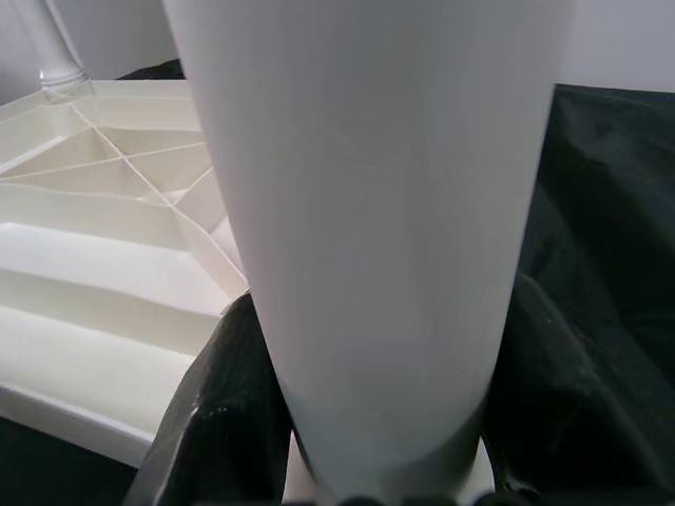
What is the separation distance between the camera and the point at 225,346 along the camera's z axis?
6.2cm

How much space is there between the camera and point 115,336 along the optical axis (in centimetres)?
19.6

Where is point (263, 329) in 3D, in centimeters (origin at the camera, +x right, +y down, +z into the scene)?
(-1.1, 1.2, 6.1)

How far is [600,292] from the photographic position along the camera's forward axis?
0.213 metres

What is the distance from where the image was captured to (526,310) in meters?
0.063

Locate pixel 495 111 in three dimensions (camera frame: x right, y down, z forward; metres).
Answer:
(0.019, -0.016, 0.050)

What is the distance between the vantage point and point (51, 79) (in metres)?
0.421

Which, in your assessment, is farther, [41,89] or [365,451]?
[41,89]

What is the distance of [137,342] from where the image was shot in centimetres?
19.3

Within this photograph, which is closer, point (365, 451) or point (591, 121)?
point (365, 451)

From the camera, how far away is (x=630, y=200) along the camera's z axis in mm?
266

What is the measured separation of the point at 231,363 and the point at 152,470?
16mm

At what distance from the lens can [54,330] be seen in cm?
20.2

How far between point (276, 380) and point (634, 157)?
0.347 m

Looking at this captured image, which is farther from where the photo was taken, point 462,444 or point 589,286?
point 589,286

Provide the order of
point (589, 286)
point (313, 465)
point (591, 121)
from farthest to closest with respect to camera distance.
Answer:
point (591, 121), point (589, 286), point (313, 465)

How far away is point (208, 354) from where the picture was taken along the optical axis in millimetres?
62

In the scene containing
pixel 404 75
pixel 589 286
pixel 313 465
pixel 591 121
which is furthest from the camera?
pixel 591 121

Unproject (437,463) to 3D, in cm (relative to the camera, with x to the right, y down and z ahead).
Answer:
(1.5, 3.3, 6.5)

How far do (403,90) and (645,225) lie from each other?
26.3cm

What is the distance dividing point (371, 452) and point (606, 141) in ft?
1.188

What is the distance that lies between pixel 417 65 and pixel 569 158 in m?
0.323
